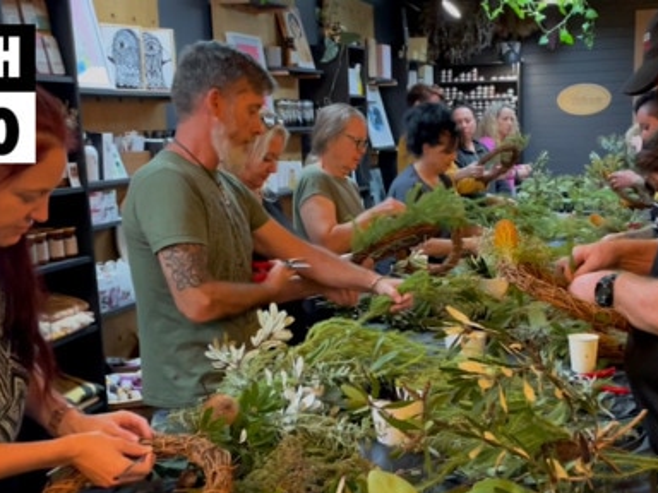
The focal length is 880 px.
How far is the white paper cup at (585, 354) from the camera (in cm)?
232.2
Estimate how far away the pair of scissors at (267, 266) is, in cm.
289.6
